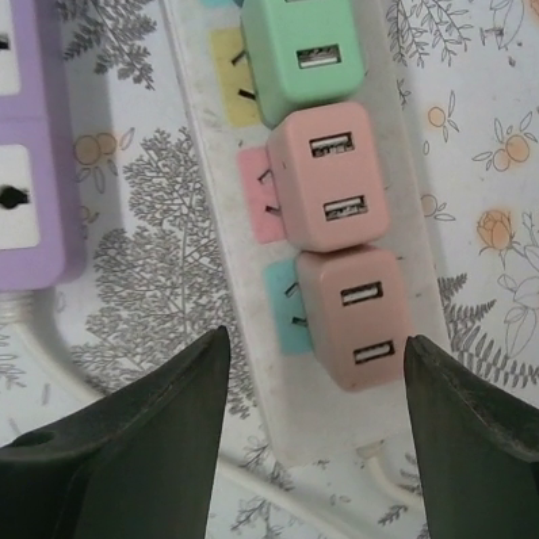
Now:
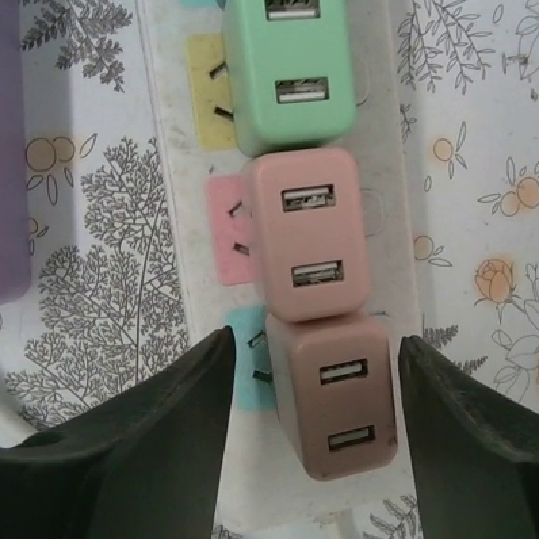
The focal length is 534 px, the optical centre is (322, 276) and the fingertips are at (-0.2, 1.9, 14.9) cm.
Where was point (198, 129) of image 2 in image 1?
[226, 109]
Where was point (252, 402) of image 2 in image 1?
[292, 347]
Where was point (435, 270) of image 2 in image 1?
[440, 224]
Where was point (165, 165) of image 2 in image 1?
[201, 143]
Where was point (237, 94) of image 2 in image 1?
[260, 74]
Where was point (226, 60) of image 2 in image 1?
[247, 47]
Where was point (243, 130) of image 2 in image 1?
[267, 103]
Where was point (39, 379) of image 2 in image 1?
[101, 350]
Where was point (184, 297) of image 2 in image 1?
[225, 258]
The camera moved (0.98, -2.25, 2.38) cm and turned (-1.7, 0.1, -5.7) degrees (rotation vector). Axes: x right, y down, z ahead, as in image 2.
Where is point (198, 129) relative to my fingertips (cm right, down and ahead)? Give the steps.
In image 1: (226, 109)
Lens distortion: small
With the camera's turn undone = (226, 109) rotated by (1.7, -0.1, 5.7) degrees = (242, 83)
Parallax in y = 83 - 129 = -46 px
Pixels from centre = 83 - 276 = -193 px
Depth = (focal length * move down - pixels from centre * move ahead) / parallax = (534 * (-2.25) - (-193) * 2.38) / (-46) = (-1201.5 - (-459.34)) / (-46) = -742.16 / (-46) = 16.1 cm
Right of the camera = (x - centre x) * depth / focal length = (198 - 322) * 16.1 / 534 = -3.7 cm
Down from the camera = (y - centre y) * depth / focal length = (129 - 276) * 16.1 / 534 = -4.4 cm
From the fingertips = (right, down, depth) - fingertips = (-3.7, -4.4, 16.1) - (-0.2, 1.9, 14.9) = (-3.5, -6.3, 1.2) cm
If I closed now, would that point be between the fingertips? no
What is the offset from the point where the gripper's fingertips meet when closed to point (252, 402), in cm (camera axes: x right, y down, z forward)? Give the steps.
In image 1: (292, 347)
Lens distortion: small
With the camera's turn undone = (292, 347) rotated by (1.7, -0.1, 5.7) degrees = (285, 328)
Parallax in y = 328 - 402 = -74 px
Pixels from centre = 328 - 276 = 52 px
Depth = (focal length * move down - pixels from centre * move ahead) / parallax = (534 * (-2.25) - 52 * 2.38) / (-74) = (-1201.5 - 123.76) / (-74) = -1325.26 / (-74) = 17.9 cm
Right of the camera = (x - centre x) * depth / focal length = (252 - 322) * 17.9 / 534 = -2.3 cm
Down from the camera = (y - centre y) * depth / focal length = (402 - 276) * 17.9 / 534 = 4.2 cm
From the fingertips = (right, down, depth) - fingertips = (-2.3, 4.2, 17.9) - (-0.2, 1.9, 14.9) = (-2.1, 2.3, 3.0) cm
If I closed now, would that point be between the fingertips? no
